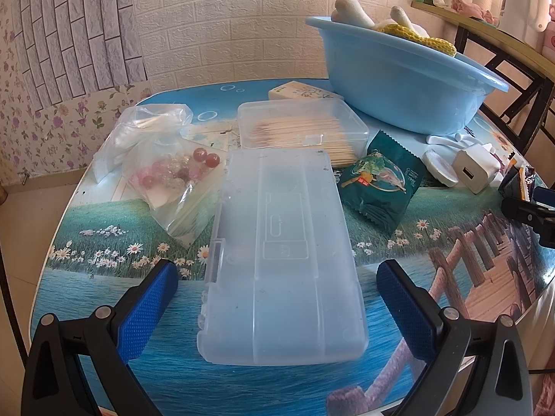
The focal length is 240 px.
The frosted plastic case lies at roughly 86 mm from the camera.
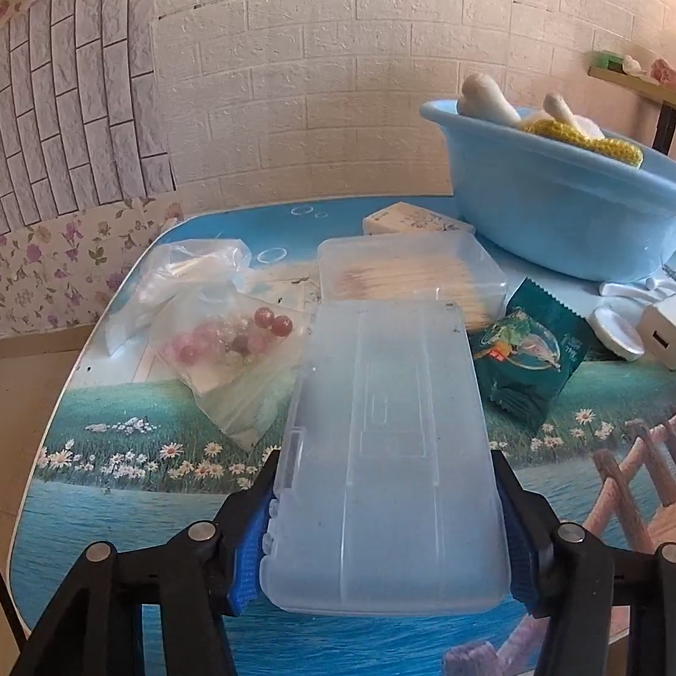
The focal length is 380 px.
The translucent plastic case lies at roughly 95 mm from the camera.
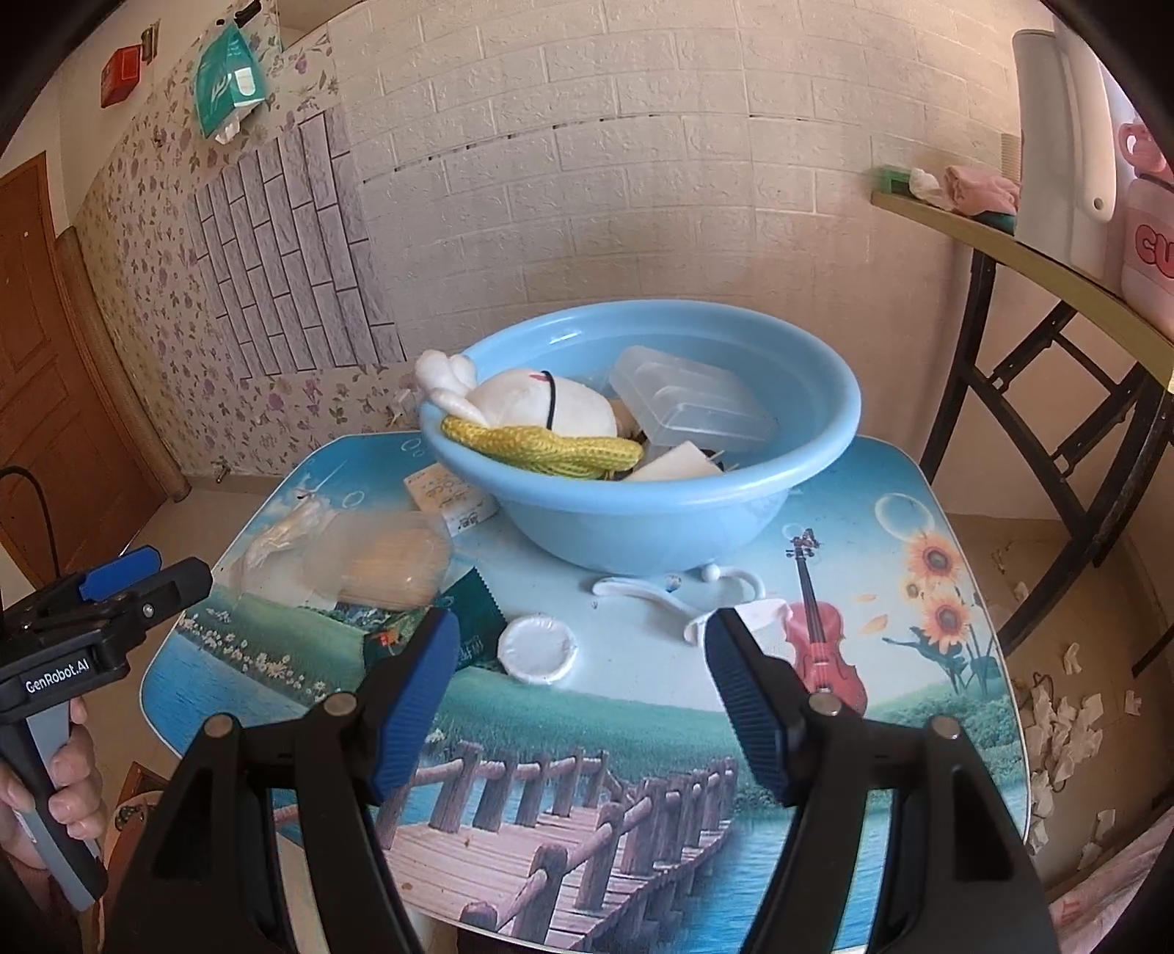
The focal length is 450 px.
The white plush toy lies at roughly 202 mm from the camera.
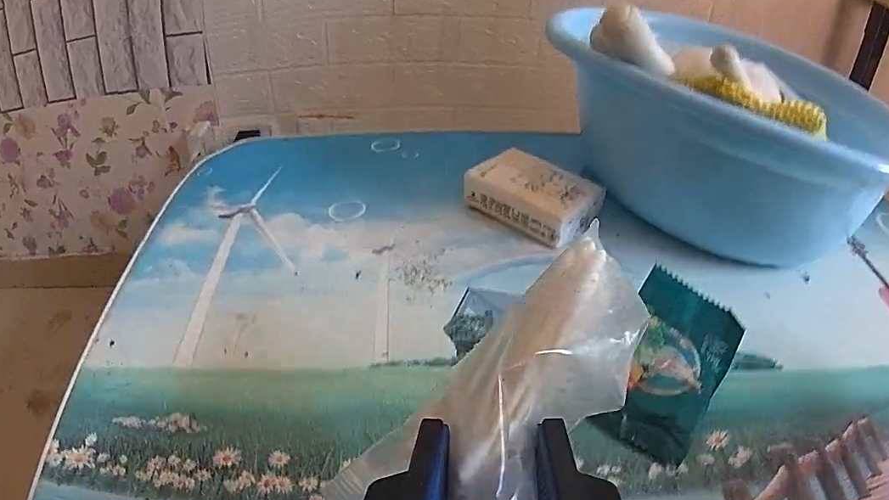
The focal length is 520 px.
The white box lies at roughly 261 mm from the camera.
